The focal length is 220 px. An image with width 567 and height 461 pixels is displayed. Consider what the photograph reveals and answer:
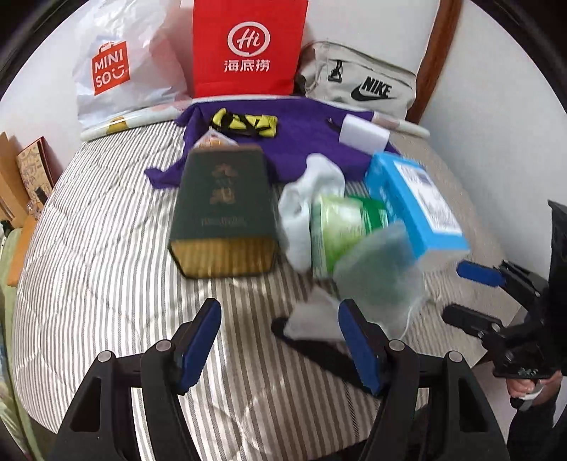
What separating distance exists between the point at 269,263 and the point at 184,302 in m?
0.082

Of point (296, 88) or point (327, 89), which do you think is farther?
point (296, 88)

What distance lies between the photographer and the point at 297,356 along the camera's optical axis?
0.533 feet

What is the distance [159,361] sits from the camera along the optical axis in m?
0.062

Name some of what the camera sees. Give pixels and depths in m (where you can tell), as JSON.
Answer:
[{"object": "purple towel", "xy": [305, 142], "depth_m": 0.327}, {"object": "bed", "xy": [88, 248]}, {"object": "dark green box", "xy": [224, 199], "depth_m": 0.157}]

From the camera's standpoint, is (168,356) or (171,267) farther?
(171,267)

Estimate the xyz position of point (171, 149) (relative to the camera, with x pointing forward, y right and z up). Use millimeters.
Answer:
(285, -169, 150)

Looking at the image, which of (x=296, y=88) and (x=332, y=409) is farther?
(x=296, y=88)

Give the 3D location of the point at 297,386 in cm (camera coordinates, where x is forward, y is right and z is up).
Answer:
(14.9, 1.3, -11.2)

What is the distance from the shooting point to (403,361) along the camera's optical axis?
0.063m

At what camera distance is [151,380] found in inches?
2.09

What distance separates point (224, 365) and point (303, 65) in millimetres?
586

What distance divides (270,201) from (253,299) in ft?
0.277

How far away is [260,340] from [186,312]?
6.7 centimetres

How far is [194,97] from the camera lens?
0.378 metres

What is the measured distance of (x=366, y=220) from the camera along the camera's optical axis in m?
0.224

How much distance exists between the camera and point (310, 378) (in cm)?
15.3

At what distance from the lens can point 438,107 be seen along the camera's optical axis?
1.587ft
